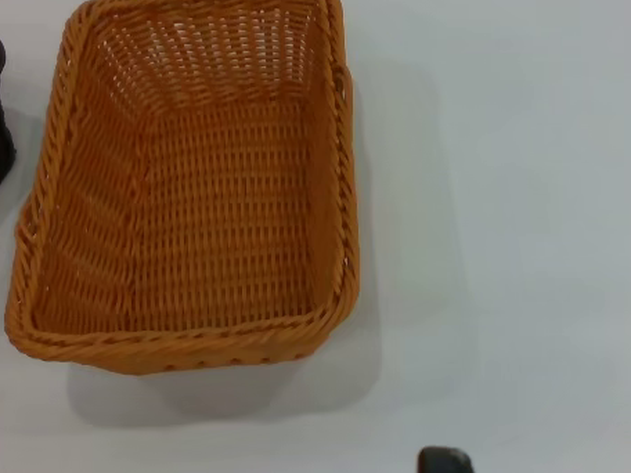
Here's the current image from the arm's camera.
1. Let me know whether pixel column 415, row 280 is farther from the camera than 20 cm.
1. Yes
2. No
1
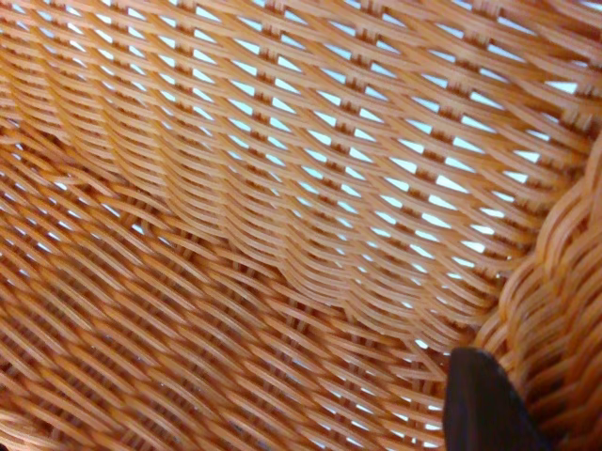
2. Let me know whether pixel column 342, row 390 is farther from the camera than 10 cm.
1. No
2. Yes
2
